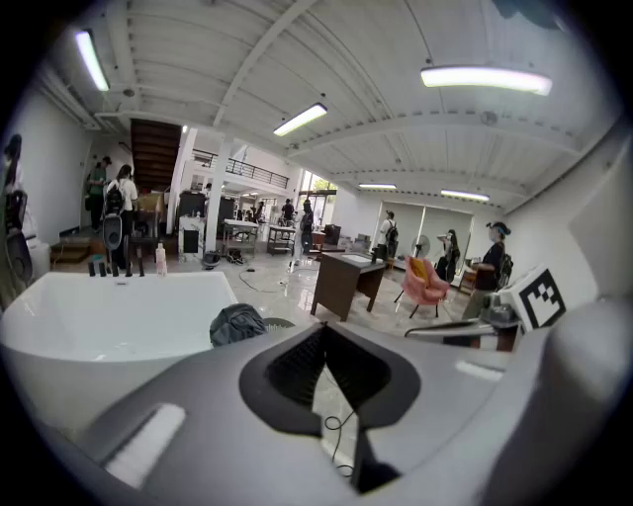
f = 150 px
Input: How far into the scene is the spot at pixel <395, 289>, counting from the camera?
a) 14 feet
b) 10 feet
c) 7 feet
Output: b
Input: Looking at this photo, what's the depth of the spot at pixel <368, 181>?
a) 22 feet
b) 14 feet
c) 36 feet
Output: b
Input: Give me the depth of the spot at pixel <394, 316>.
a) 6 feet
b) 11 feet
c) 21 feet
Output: a
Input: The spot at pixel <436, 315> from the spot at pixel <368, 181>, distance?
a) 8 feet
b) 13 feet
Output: b
